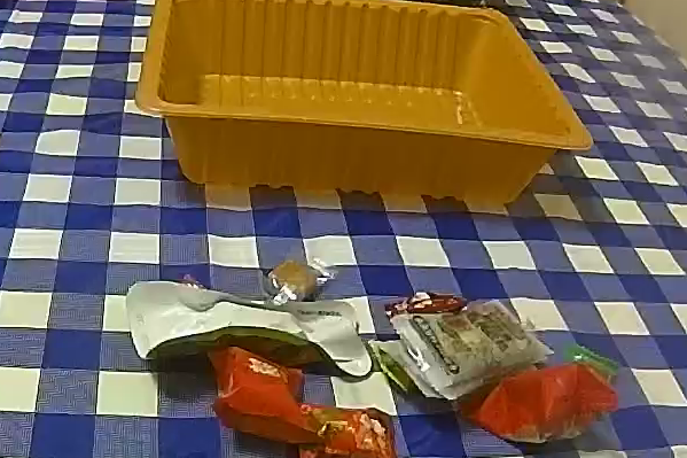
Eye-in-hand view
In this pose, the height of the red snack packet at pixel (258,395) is 1.1 in.
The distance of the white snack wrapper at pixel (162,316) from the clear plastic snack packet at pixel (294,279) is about 3.4 in.
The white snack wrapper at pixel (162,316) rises 1.0 in from the tabletop.
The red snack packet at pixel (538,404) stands 1.7 in high.
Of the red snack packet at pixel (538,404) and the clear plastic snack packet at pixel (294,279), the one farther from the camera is the clear plastic snack packet.
